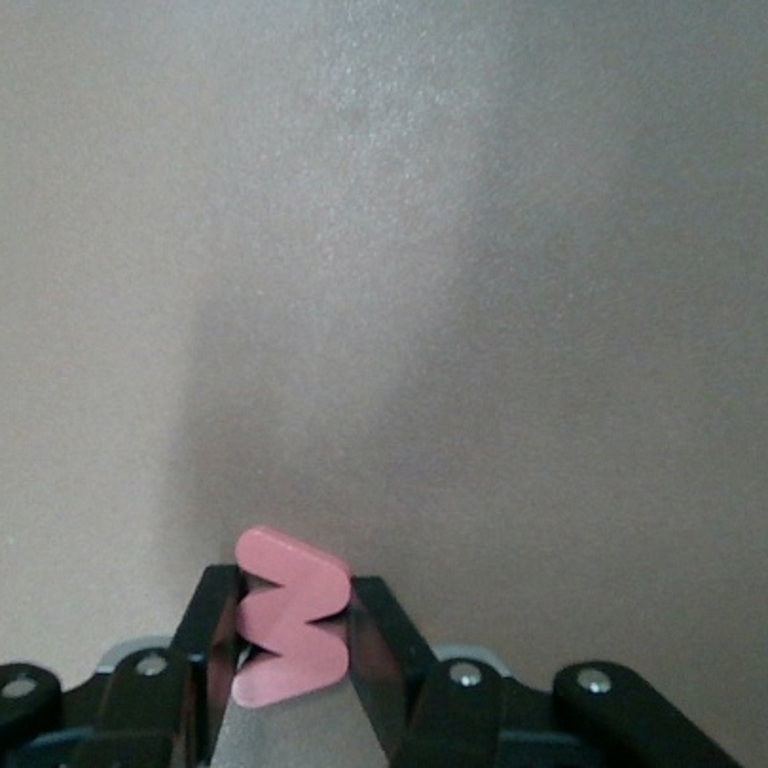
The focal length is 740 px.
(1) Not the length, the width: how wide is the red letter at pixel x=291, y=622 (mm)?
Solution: 20
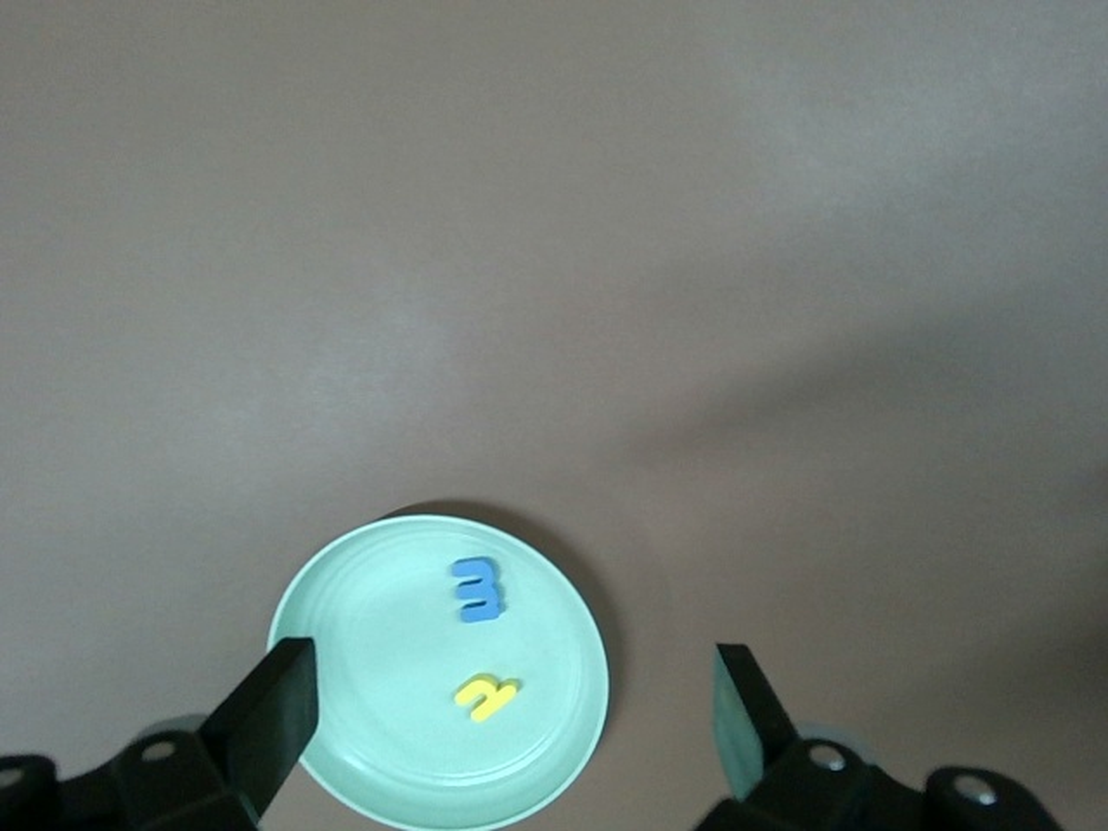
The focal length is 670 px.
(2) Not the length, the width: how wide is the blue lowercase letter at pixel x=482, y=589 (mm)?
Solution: 27
